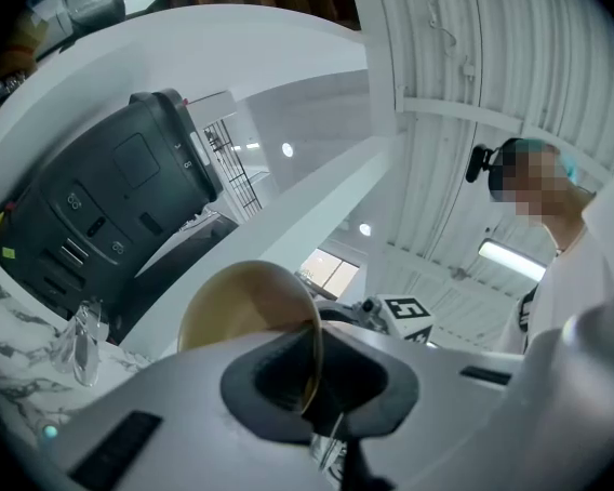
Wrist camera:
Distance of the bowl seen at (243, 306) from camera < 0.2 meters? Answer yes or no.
Yes.
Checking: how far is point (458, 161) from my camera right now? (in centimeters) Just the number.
97.8
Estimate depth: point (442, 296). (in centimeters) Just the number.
208.1
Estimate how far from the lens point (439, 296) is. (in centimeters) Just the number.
213.5
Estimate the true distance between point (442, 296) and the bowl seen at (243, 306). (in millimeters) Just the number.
3053
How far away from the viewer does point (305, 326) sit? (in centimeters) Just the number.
9.8
